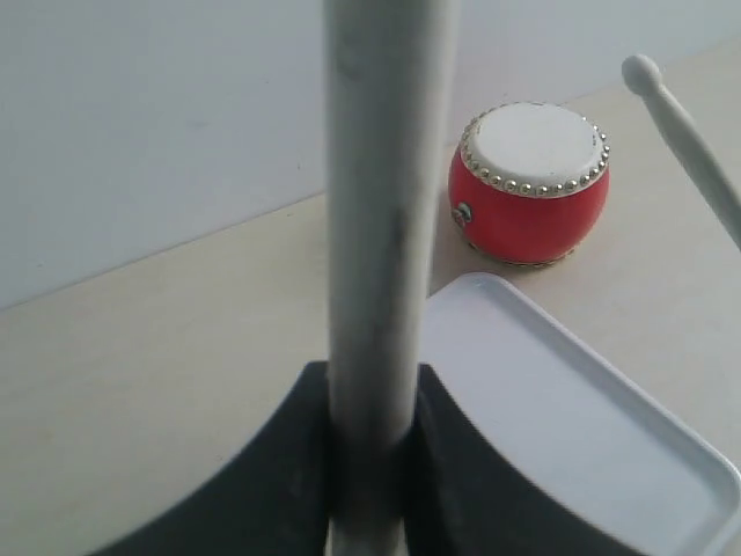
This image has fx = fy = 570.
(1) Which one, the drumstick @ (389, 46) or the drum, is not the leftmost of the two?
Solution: The drum.
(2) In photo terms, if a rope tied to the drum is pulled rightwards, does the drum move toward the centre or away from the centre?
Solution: Away from the centre.
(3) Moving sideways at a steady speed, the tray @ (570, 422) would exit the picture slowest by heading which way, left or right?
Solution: Left.
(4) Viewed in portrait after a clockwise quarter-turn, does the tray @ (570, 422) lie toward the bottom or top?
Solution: Bottom.
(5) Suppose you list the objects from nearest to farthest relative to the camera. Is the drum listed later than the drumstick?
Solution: Yes.
